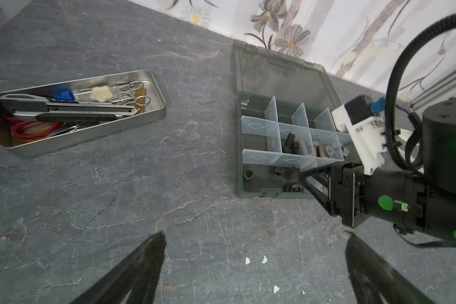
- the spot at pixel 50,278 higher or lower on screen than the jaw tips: lower
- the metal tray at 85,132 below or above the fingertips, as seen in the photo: above
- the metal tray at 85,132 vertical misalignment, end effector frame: down 2.4 cm
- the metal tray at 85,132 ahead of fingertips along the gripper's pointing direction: 18.4 cm
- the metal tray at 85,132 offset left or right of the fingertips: left 24.7 cm
